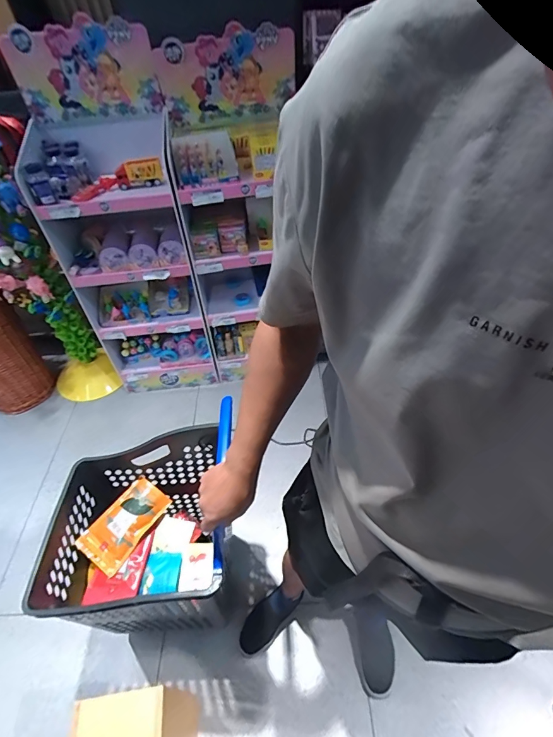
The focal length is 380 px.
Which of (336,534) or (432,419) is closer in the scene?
(432,419)

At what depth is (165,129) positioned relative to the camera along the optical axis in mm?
1178

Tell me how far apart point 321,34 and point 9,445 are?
1.806 m

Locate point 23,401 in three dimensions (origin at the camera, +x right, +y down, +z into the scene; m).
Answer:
(-1.139, 0.151, 1.681)

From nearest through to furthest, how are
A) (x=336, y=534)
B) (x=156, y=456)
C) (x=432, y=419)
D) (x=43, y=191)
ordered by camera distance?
(x=432, y=419), (x=336, y=534), (x=156, y=456), (x=43, y=191)

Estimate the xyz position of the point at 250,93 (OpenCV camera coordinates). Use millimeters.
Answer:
(-81, -868, 1210)

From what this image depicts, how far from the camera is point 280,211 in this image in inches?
12.01

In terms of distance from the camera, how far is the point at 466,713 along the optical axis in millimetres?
997

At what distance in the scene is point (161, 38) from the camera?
1097 millimetres

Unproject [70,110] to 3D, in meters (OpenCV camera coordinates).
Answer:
(-0.617, -0.769, 1.134)

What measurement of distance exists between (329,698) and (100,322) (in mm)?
1503

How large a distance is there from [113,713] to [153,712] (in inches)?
3.19

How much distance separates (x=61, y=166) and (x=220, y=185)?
48.9cm

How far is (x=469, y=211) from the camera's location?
0.199 m

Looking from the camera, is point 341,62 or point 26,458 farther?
point 26,458

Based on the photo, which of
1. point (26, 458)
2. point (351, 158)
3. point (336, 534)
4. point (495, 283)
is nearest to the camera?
point (495, 283)

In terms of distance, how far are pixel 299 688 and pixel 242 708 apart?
16.5 centimetres

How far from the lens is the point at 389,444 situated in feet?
0.970

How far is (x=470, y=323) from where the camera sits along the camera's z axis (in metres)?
0.221

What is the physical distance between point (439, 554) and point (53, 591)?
925 millimetres

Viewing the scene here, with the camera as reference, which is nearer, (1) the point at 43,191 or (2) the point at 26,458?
(1) the point at 43,191

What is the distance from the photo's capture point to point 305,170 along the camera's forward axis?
0.841ft

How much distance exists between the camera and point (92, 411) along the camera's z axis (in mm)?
1695
